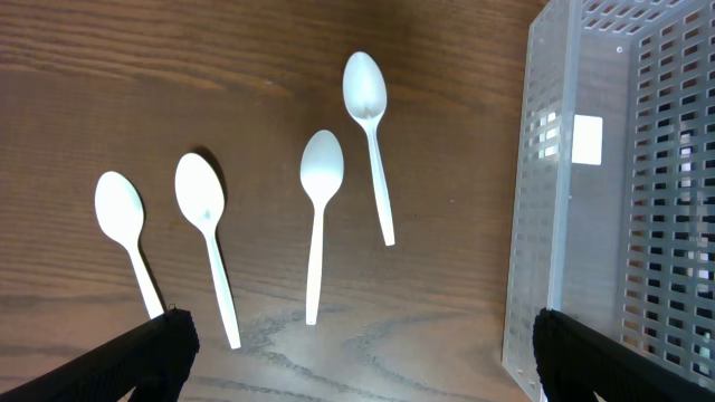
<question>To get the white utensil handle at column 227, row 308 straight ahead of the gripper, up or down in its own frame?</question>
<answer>down</answer>
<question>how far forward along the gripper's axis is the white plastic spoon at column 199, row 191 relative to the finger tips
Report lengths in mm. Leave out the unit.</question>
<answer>207</answer>
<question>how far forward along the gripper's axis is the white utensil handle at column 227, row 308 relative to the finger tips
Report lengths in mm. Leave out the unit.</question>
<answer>166</answer>
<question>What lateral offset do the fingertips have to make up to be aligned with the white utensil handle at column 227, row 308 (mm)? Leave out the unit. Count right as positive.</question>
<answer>-113</answer>
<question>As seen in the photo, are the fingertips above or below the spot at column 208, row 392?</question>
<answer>above</answer>
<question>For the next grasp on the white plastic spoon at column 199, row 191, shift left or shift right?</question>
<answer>left</answer>
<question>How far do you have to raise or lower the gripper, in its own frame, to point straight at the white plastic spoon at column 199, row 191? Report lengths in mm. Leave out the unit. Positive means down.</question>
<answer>54</answer>
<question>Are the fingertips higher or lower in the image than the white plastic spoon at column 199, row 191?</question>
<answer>lower</answer>
